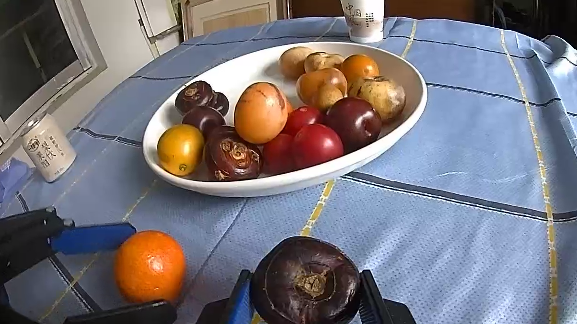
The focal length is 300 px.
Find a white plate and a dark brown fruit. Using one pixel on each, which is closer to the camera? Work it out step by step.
White plate: at (232, 76), depth ≈ 32.7 cm
Dark brown fruit: at (232, 159), depth ≈ 18.7 cm
Comparison: 18.7 < 32.7
Answer: dark brown fruit
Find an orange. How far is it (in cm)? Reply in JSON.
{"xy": [149, 264], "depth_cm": 13.8}
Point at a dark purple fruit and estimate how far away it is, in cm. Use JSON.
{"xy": [304, 288], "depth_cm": 10.8}
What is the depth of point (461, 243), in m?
0.158
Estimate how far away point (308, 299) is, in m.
0.106
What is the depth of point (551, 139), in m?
0.196
